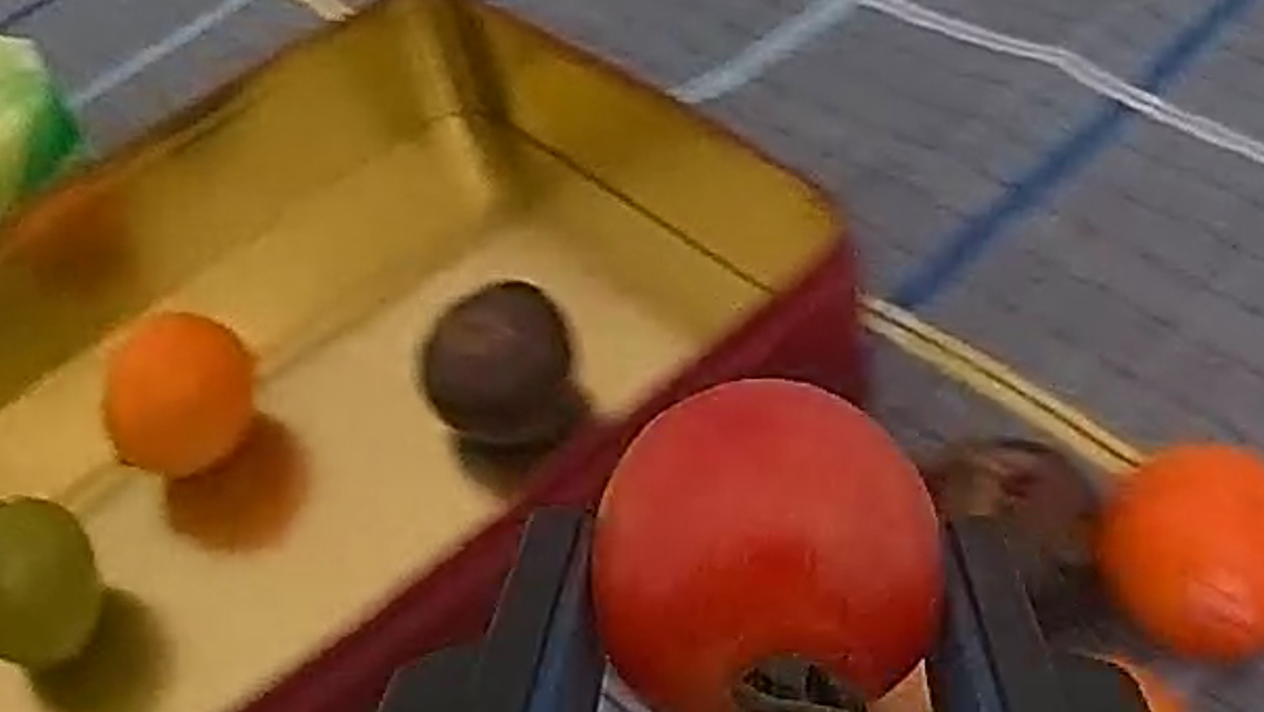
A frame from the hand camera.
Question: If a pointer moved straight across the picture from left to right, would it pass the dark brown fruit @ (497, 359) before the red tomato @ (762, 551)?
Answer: yes

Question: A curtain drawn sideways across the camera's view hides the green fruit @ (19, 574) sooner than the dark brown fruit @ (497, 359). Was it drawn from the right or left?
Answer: left

